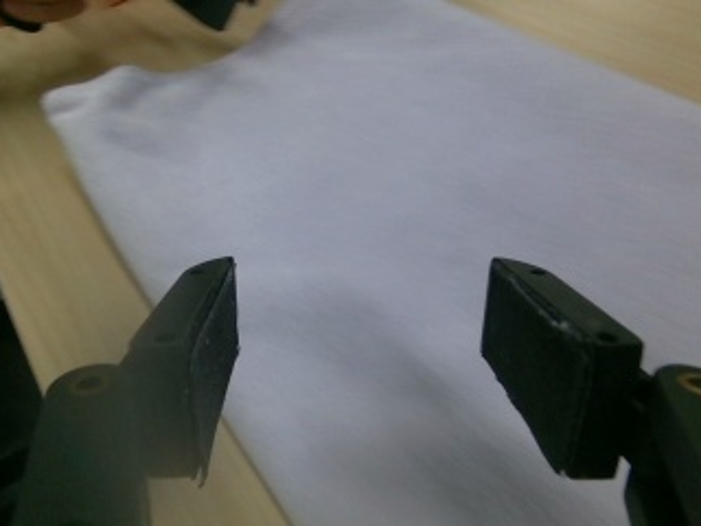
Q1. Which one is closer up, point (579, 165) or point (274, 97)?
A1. point (579, 165)

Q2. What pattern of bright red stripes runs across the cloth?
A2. The cloth has no red stripes; it is plain and pale.

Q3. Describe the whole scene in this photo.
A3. A pale, plain cloth lies spread over a light wood-look surface. Two dark gripper fingers reach in from the lower left and lower right, held apart. At the top left edge, part of a hand and a dark object can be seen.

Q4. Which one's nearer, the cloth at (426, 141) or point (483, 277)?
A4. point (483, 277)

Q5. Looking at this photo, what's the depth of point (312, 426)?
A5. approximately 0.156 meters

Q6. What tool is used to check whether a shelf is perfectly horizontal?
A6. A spirit level

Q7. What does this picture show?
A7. It shows an open dark gripper above a pale cloth laid on a light wood-look surface.

